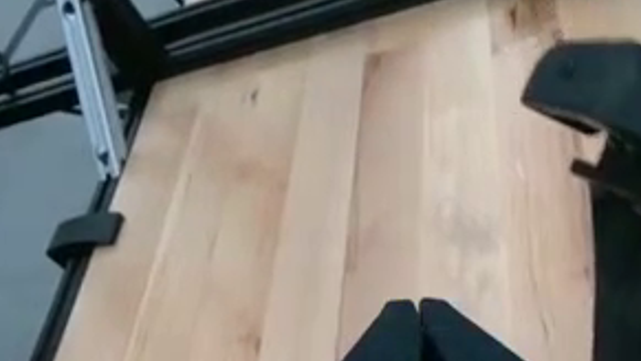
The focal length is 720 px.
Relative to the camera, the point at (x=580, y=208) sits at a depth of 14.5 inches.
The z-distance from the camera to the point at (x=269, y=25) is 23.1 inches.
The range from the camera to the point at (x=518, y=309) is 13.5 inches.
Comparing the point at (x=318, y=93) with the point at (x=126, y=51), the nearer to the camera is the point at (x=318, y=93).
The estimated depth of the point at (x=318, y=282) from the camera is 16.1 inches.
The estimated depth of the point at (x=80, y=216) from the camera is 20.9 inches.
Measured in 3D, the distance from the point at (x=126, y=51) to the point at (x=80, y=216) is 6.1 inches.
The estimated distance from the point at (x=318, y=93) to the point at (x=318, y=282) is 6.6 inches.
